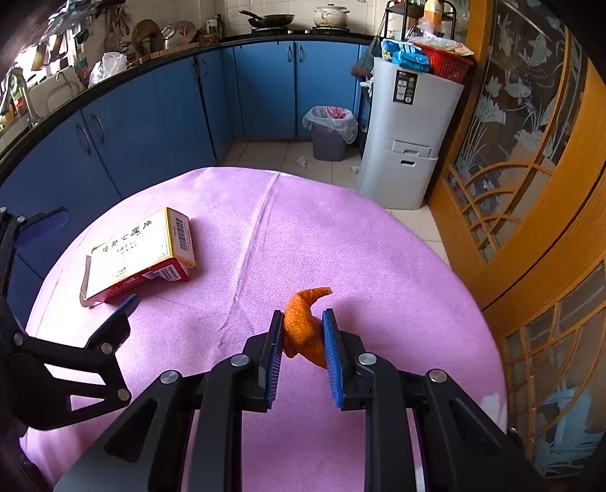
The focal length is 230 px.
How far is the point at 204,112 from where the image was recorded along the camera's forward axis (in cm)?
97.3

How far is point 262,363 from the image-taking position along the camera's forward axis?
77 mm

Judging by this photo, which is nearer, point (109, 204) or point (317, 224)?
point (317, 224)

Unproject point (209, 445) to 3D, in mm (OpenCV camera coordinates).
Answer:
(-23, 46, 39)

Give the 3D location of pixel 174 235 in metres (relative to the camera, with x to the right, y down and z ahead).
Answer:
(-0.105, -0.018, 0.167)

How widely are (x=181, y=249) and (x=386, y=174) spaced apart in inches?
38.65

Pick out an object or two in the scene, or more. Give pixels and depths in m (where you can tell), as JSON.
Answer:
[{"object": "white liner", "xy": [346, 127], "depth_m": 1.135}, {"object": "white cabinet", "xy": [409, 140], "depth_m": 0.794}, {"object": "cloth", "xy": [341, 235], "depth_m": 0.192}, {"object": "wooden glass door", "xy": [530, 170]}, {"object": "orange peel", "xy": [303, 322], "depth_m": 0.114}]

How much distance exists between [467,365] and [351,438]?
0.321 feet

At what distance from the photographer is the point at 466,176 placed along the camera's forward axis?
74.9 cm

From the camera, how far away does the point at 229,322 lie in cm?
15.3

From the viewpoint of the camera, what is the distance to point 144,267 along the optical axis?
0.484 feet

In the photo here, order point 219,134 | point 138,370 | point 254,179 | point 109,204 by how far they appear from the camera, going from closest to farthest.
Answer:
point 138,370, point 254,179, point 109,204, point 219,134

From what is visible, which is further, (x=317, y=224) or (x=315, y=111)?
(x=315, y=111)

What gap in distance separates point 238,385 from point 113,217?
0.957ft

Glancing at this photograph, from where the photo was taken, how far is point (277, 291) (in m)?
0.166

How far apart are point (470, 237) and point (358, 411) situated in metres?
0.891

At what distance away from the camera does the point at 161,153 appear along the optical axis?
0.731 metres

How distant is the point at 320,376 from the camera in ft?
0.429
